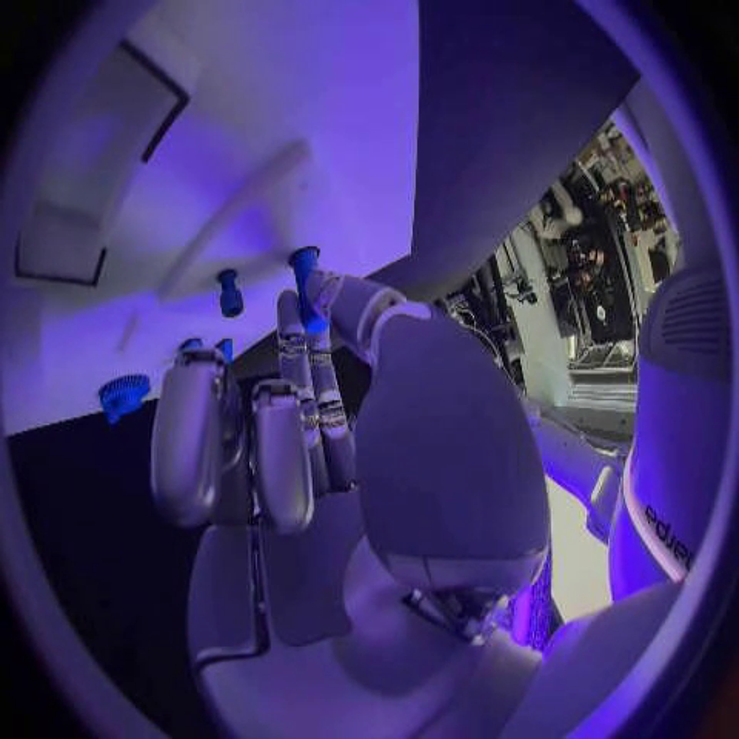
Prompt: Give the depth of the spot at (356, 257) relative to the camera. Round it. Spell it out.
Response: seventeen centimetres

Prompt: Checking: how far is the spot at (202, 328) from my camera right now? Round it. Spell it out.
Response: fourteen centimetres

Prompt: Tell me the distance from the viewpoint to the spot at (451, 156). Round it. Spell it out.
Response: ten centimetres

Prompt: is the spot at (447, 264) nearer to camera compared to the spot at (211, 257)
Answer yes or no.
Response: no

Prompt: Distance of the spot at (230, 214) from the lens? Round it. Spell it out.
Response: seven centimetres

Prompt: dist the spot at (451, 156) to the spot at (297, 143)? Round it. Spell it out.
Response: ten centimetres

